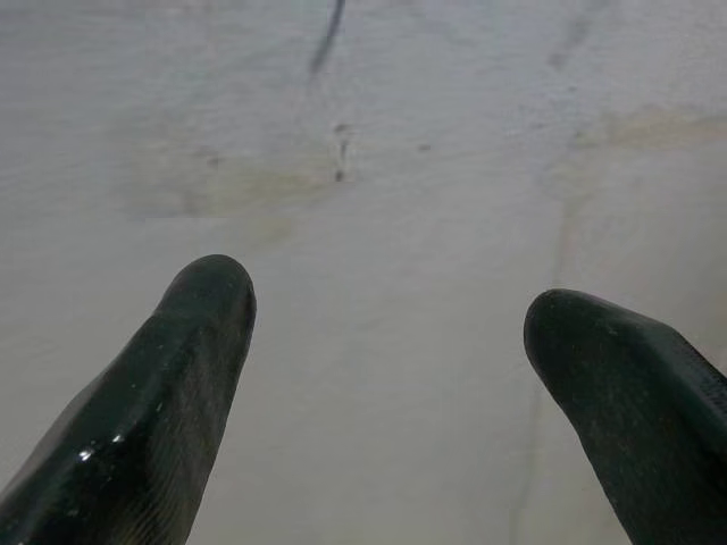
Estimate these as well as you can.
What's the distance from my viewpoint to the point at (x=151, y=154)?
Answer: The point at (x=151, y=154) sits about 22.4 cm away.
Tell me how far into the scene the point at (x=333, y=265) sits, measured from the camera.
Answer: Depth: 29.1 cm.
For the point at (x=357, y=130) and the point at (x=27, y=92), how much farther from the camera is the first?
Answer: The point at (x=357, y=130) is 5.9 cm farther back.
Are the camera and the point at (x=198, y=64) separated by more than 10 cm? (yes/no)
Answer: yes
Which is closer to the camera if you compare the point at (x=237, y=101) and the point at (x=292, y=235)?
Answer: The point at (x=237, y=101) is nearer the lens.
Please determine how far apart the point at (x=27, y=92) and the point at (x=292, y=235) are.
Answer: Roughly 13.6 cm in a straight line.
